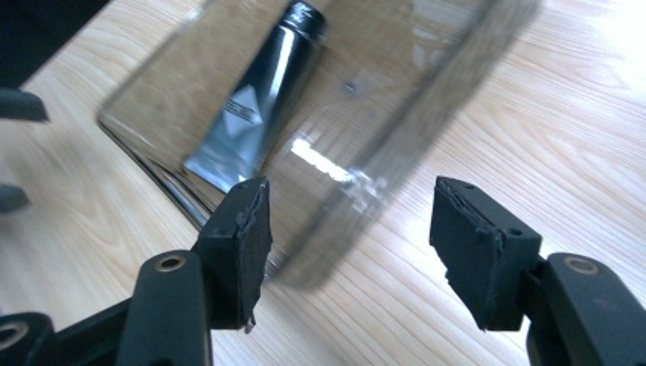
Input: Camera distance of the tube near 255,104?
A: 4.7 cm
B: 8.0 cm
C: 13.6 cm
D: 23.1 cm
Output: D: 23.1 cm
Input: Find out if point 631,147 is farther than 10 cm from the camera
A: No
B: Yes
Output: B: Yes
Input: how far away is point 409,331 from the camera in this shot
A: 64.2 cm
B: 17.8 cm
C: 33.8 cm
Output: B: 17.8 cm
